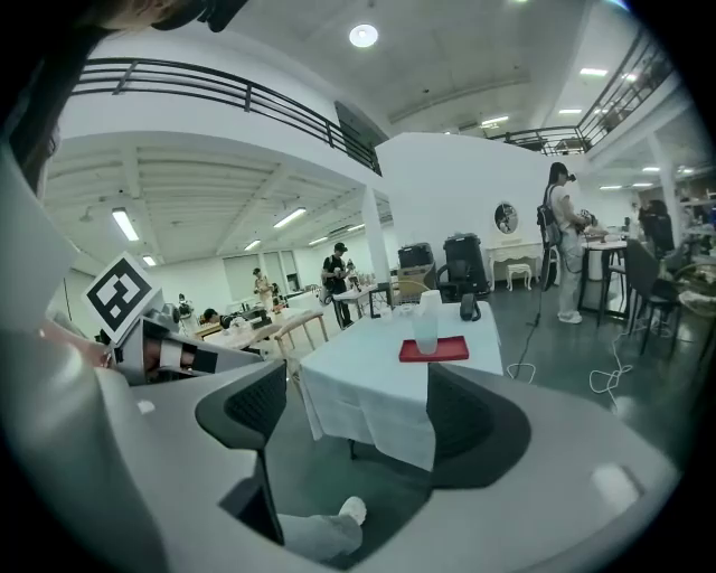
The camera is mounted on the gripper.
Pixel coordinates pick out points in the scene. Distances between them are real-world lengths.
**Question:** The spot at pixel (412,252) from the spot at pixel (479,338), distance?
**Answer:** Straight line: 8.2 feet.

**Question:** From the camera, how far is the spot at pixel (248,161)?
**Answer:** I'd say 5.5 feet.

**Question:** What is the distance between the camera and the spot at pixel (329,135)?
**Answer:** I'd say 7.7 feet.

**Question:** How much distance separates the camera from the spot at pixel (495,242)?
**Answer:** 7.9 feet from the camera.

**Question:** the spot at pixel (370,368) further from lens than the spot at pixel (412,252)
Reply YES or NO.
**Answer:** NO.

